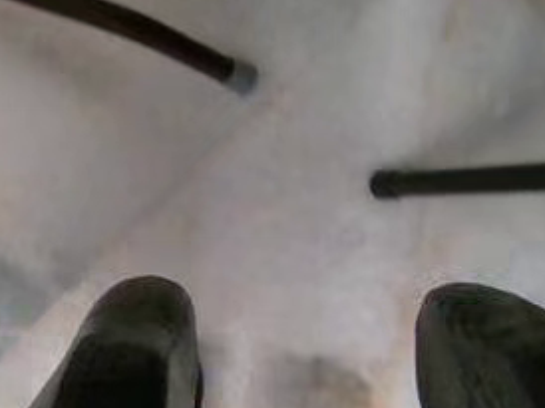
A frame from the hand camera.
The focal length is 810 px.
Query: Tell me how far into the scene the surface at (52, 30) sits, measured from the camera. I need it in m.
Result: 0.657
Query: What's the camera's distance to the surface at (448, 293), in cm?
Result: 10.2
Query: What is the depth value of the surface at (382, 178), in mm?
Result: 653
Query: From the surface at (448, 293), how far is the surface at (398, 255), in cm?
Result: 57.0
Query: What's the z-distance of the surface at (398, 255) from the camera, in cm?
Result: 66.5
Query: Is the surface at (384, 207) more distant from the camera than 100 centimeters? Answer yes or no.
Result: no
